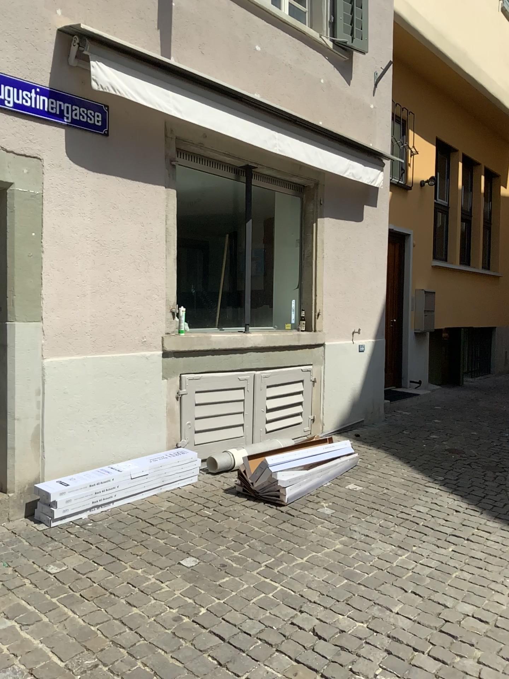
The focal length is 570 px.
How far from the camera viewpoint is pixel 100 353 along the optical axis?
400cm

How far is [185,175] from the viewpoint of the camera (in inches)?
189

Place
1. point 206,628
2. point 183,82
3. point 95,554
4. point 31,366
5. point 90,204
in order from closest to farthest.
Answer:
point 206,628
point 95,554
point 31,366
point 90,204
point 183,82

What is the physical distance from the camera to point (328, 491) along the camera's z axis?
4.28 metres

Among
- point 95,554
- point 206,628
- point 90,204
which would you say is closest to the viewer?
point 206,628

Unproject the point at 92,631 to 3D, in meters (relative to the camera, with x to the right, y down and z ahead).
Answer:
(-0.71, 1.27, 2.45)

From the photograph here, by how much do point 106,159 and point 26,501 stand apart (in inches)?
93.0

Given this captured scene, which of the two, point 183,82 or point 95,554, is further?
point 183,82

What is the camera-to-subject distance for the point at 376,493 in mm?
4234

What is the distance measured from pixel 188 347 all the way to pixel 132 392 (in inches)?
25.3

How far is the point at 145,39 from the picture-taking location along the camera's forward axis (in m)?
4.13

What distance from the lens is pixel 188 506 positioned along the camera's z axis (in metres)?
3.88

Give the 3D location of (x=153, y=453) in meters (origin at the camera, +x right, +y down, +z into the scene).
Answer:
(-0.78, 0.89, 4.34)

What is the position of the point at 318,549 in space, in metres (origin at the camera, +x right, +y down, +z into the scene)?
(0.37, 1.23, 3.31)

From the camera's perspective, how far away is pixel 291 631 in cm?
252

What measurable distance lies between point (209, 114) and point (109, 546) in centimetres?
312

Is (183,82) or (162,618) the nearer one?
(162,618)

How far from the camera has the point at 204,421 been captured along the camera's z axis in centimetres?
482

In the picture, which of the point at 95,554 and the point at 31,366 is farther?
the point at 31,366

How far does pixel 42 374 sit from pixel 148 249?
3.97 feet

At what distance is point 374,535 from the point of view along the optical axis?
350cm

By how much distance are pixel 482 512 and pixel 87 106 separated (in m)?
3.90

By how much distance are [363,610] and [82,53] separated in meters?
3.74
